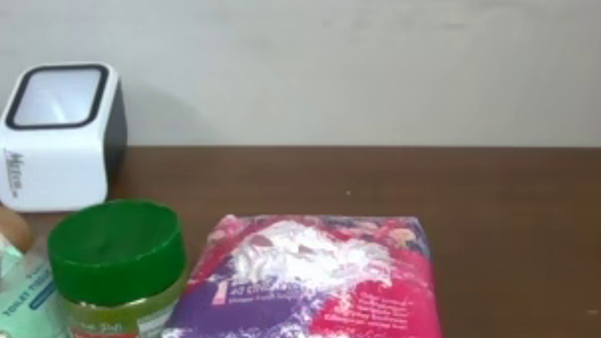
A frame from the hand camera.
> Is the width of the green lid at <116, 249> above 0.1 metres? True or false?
False.
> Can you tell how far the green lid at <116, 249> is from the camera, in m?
0.310 metres.
